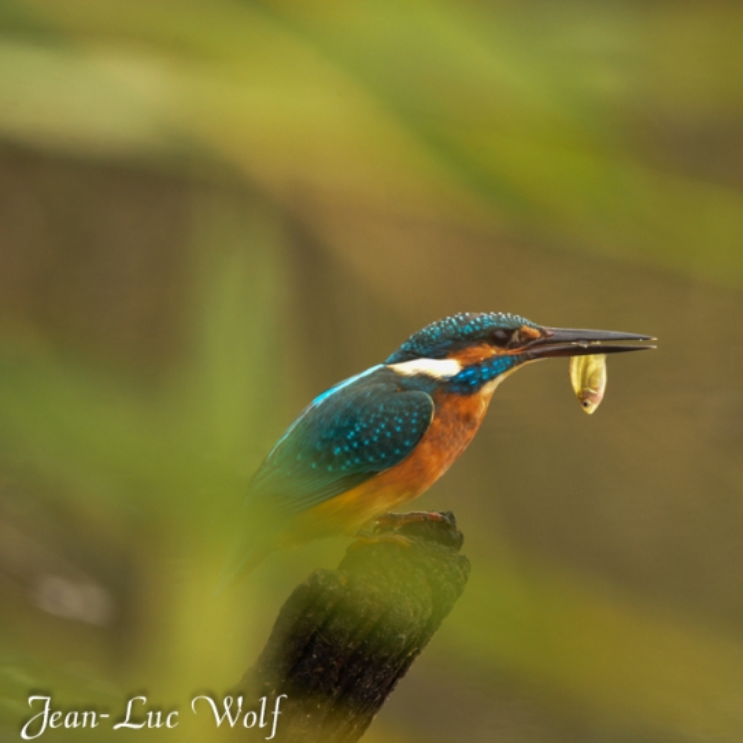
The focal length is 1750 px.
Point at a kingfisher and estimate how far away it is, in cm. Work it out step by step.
Position in the image: (394, 428)
Edge pixels: (221, 580), (632, 333)
Apparent size = √((632 - 221)² + (580 - 333)²) = 480 px
True size ≈ 15.0 cm
Distance = focal length · true size / apparent size = 1750 · 15.0 / 480 = 54.7 cm
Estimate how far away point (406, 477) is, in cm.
55.1
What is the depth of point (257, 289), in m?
0.368
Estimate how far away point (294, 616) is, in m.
0.451
